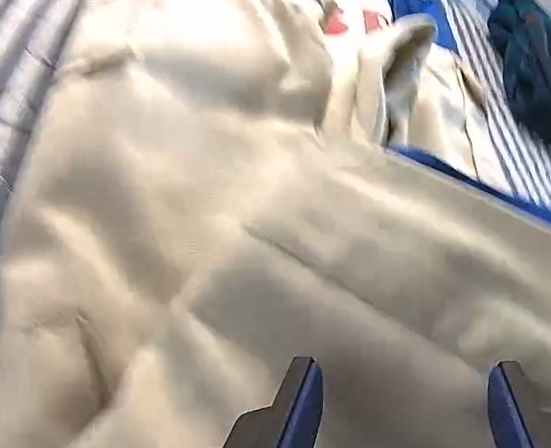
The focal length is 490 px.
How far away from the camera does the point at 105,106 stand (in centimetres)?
16.4

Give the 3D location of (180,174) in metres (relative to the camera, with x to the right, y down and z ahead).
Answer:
(-0.035, -0.017, 0.173)

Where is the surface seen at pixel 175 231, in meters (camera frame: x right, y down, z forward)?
(-0.034, 0.002, 0.163)

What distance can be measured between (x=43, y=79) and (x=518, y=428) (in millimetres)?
214

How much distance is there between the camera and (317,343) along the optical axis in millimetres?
121

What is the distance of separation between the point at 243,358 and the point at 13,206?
0.290ft

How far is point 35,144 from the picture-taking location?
0.504ft

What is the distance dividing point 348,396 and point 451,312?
34 millimetres

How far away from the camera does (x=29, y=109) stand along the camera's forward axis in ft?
0.594

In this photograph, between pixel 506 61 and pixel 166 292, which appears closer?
pixel 166 292

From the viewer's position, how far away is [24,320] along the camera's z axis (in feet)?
0.405

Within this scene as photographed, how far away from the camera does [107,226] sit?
147mm

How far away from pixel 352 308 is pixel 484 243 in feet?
0.126

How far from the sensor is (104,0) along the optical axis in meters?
0.195

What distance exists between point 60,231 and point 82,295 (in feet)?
0.069

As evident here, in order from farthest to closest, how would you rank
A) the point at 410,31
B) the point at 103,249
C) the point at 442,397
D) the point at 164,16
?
the point at 410,31 > the point at 164,16 > the point at 103,249 > the point at 442,397

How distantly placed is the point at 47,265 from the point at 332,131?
148mm

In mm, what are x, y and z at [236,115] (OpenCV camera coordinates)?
(-18, -45, 203)

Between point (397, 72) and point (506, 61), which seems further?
point (506, 61)

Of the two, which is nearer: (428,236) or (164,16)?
(428,236)

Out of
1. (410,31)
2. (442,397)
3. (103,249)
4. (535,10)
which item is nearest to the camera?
(442,397)

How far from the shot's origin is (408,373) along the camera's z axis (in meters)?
0.112

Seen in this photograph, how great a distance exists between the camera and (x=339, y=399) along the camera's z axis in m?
0.117
